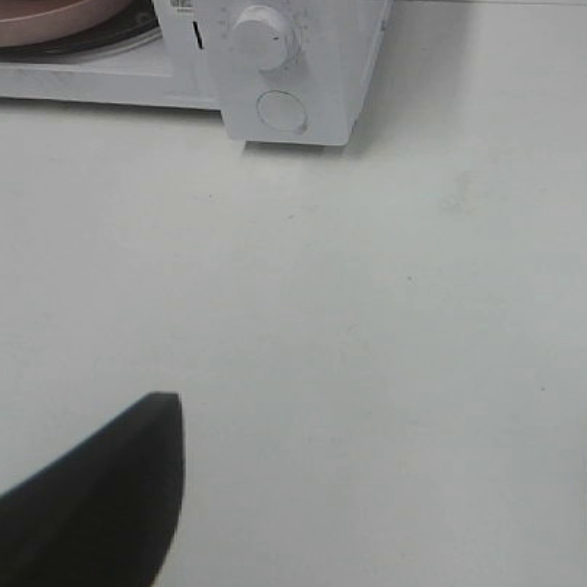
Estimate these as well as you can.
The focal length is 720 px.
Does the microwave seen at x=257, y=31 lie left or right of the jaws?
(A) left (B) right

(A)

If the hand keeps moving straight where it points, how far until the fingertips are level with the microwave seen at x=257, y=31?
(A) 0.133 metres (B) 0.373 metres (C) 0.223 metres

(B)

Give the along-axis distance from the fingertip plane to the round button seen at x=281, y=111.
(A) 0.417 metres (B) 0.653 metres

(A)

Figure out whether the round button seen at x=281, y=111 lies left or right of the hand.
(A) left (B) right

(A)

